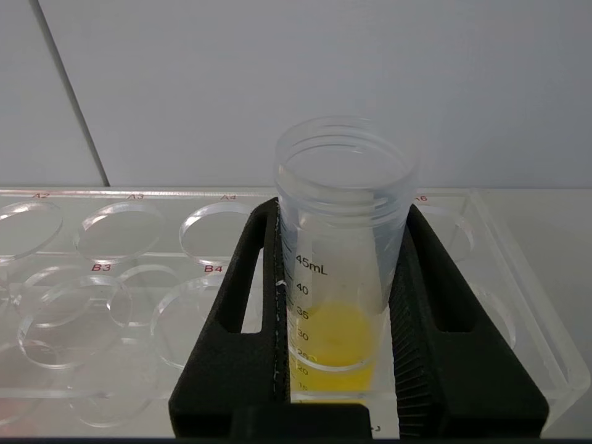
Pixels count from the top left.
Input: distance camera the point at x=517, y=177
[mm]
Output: Roughly 273 mm.
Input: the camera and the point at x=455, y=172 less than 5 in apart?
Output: Nope.
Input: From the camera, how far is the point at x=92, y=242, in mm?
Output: Roughly 230 mm.
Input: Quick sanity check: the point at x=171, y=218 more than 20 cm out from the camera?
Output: Yep.
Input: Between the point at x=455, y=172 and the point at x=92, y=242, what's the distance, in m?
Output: Roughly 0.233 m.
